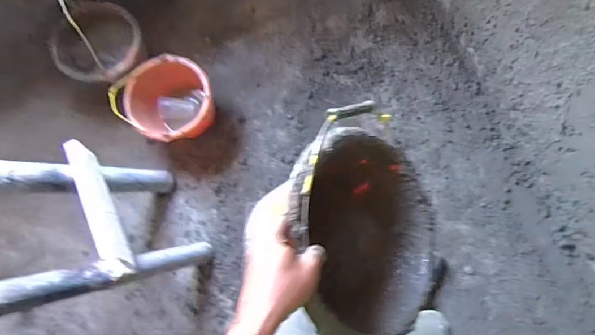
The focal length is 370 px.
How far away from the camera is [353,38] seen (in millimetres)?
1385

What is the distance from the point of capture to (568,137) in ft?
3.063

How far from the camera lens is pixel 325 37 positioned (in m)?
1.396

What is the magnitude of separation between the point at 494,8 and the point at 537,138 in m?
0.412

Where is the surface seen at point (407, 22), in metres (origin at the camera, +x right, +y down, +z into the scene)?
(0.418, -0.543, 1.372)

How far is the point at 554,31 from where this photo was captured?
821mm

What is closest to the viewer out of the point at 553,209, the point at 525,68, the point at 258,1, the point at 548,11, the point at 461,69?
the point at 548,11

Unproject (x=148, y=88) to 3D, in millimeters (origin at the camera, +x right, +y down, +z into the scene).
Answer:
(-493, -264, 1330)

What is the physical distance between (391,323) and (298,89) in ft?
3.422

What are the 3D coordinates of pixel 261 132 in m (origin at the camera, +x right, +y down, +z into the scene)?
(-0.126, -0.130, 1.411)

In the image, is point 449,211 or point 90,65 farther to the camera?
point 90,65

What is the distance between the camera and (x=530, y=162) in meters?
1.200

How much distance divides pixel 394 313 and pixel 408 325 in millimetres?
26

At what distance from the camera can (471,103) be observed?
1.293 meters

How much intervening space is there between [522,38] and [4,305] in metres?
1.374

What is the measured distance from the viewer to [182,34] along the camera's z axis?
4.818 feet

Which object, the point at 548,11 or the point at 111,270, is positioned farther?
the point at 111,270

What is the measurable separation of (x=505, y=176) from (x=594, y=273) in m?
0.417

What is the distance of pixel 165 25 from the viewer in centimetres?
144.8

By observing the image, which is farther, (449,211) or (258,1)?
(258,1)

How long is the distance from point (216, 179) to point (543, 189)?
45.89 inches

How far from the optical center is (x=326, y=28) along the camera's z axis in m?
1.392

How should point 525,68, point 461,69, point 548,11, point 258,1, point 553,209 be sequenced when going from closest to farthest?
point 548,11 < point 525,68 < point 553,209 < point 461,69 < point 258,1
